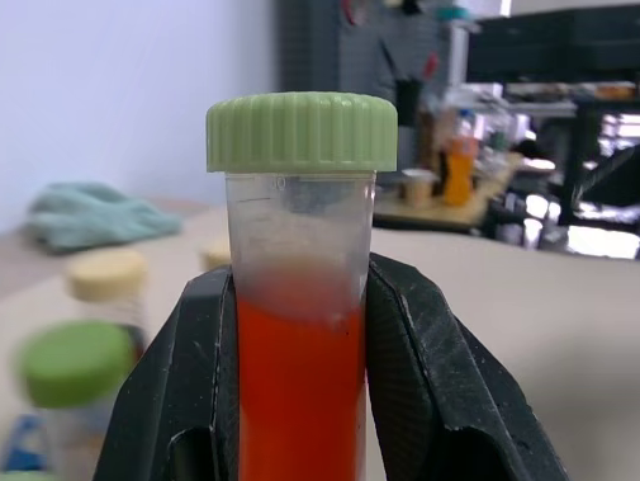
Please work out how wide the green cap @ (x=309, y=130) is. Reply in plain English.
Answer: That'd be about 1.1 cm.
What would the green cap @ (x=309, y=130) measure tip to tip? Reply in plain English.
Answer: Around 3.0 cm, longest side.
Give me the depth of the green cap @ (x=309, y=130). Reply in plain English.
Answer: Somewhere near 7.0 cm.
